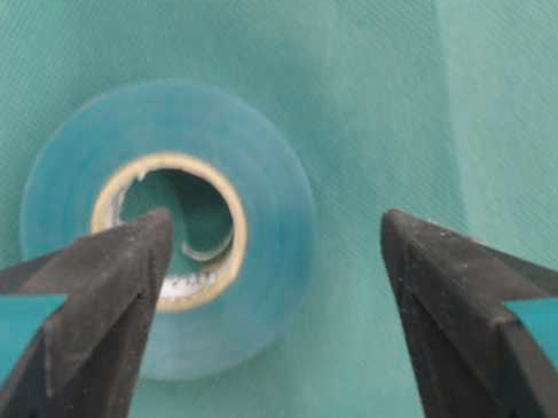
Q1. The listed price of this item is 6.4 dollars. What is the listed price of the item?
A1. 6.4 dollars

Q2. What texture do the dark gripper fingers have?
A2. They have a rough, grainy texture.

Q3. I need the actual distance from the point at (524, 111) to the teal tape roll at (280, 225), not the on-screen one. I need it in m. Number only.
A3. 0.070

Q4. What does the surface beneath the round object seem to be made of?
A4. Woven fabric

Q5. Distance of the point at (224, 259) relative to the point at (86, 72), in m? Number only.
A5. 0.059

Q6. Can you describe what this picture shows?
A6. A roll of translucent bluish tape with a pale tan core lies on a teal cloth between two dark gripper fingers.

